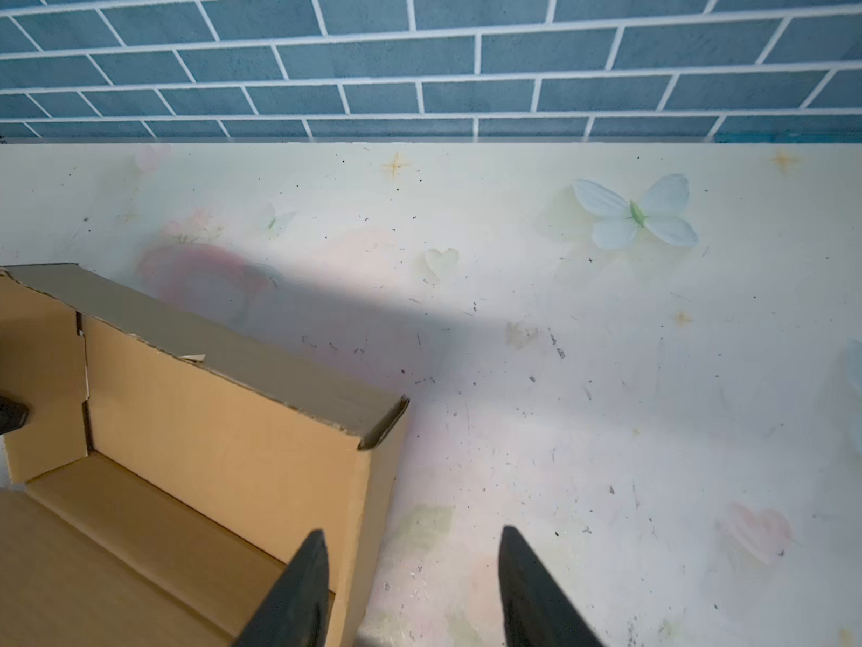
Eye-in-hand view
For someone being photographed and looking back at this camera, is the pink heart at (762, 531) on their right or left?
left

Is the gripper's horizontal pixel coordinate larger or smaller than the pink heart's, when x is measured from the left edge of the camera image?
smaller

